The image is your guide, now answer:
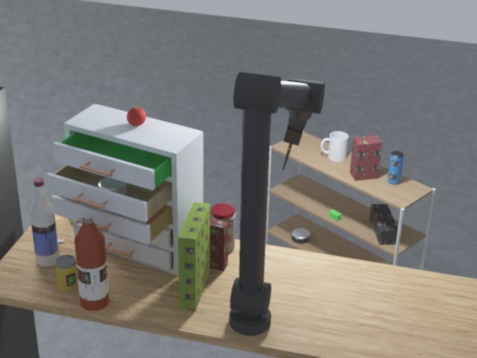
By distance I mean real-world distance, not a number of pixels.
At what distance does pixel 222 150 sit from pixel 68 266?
8.648 feet

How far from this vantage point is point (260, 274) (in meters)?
2.397

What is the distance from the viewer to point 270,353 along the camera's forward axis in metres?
2.434

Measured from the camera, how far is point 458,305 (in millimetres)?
2612

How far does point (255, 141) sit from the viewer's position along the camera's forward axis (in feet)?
7.110

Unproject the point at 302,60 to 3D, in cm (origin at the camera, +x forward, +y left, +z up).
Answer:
(639.1, -48.4, 88.7)

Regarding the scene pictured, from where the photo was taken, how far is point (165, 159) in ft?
8.568

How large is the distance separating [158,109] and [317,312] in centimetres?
326.0

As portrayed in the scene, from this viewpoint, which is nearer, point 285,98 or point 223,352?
point 285,98

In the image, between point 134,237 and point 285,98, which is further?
point 134,237

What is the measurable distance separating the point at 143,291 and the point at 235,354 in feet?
3.501

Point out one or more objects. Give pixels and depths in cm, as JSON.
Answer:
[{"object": "jar", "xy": [66, 272], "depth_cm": 258.9}, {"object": "bottle", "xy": [43, 227], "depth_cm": 266.4}]

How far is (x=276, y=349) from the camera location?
2423 millimetres

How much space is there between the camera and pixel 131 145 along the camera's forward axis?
8.382 ft

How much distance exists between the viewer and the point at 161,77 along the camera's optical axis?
6.072 meters

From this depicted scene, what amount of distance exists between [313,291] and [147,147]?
2.247ft

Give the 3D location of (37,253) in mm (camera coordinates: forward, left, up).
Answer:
(2721, 642, -237)

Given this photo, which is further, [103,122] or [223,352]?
[223,352]
